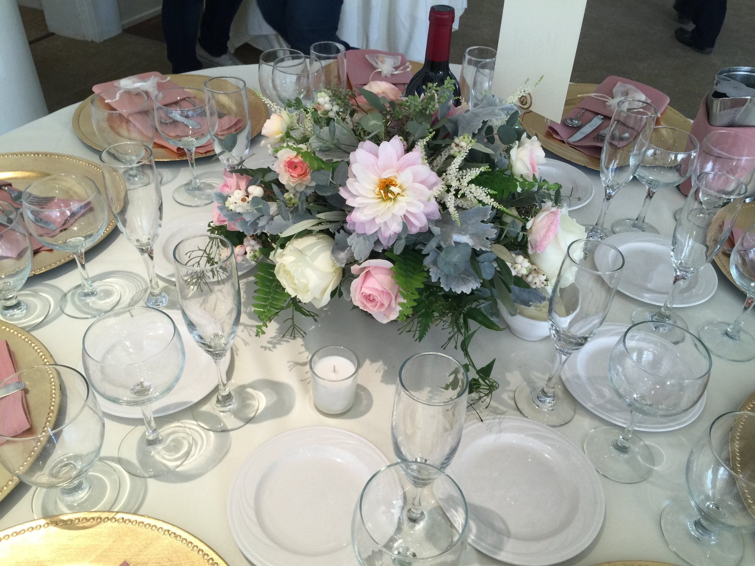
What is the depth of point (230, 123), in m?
1.091
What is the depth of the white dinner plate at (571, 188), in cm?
127.9
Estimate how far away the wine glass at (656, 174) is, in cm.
113.9
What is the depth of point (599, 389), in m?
0.875
